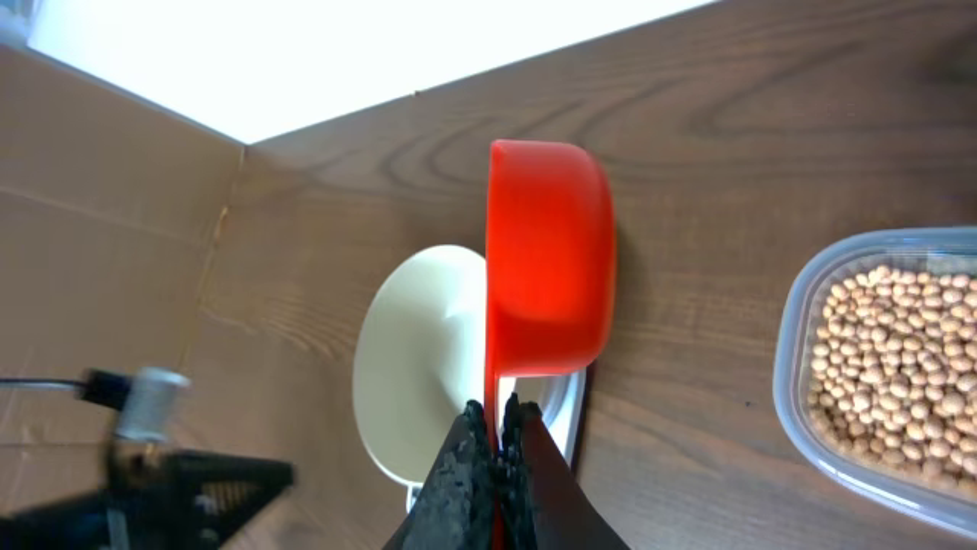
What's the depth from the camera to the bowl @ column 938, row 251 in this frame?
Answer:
213 millimetres
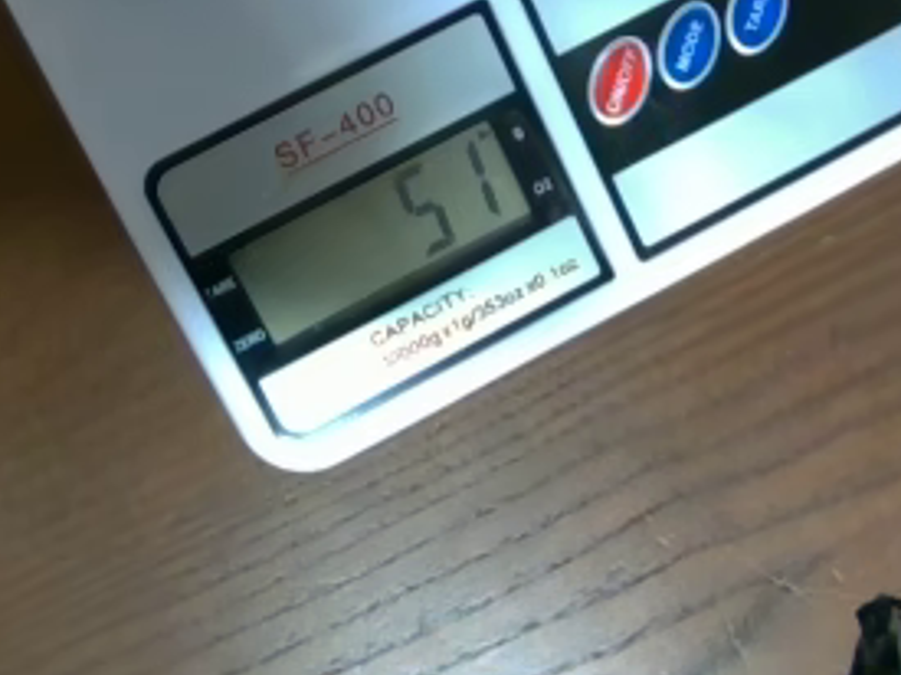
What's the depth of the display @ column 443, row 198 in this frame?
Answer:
189 millimetres
